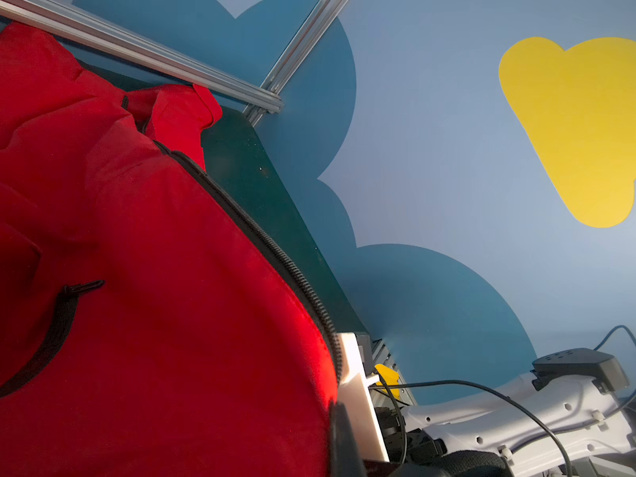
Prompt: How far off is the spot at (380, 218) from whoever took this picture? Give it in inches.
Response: 26.9 in.

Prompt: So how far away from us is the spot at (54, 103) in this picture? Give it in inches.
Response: 13.4 in.

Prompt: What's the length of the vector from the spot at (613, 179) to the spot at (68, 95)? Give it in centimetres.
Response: 83.4 cm.

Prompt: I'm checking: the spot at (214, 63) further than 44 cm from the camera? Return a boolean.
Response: True

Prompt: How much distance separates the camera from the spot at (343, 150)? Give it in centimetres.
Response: 70.6 cm.

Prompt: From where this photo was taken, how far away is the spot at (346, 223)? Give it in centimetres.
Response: 73.2 cm.

